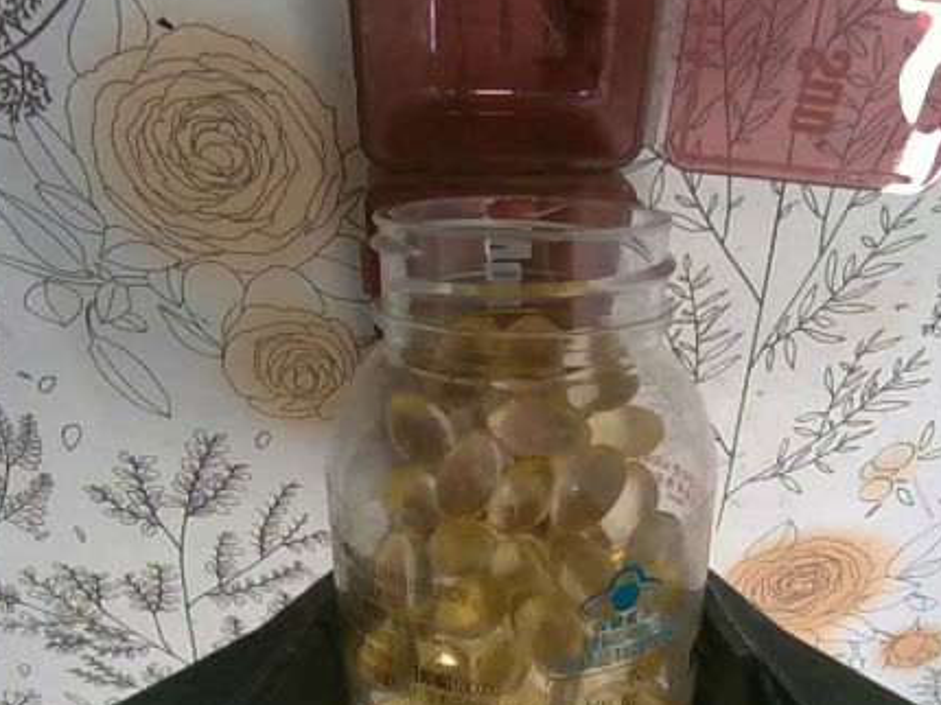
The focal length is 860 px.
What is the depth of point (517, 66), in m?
0.110
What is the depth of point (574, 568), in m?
0.100
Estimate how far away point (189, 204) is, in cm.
13.9
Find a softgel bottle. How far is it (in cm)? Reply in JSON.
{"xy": [524, 467], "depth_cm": 9.8}
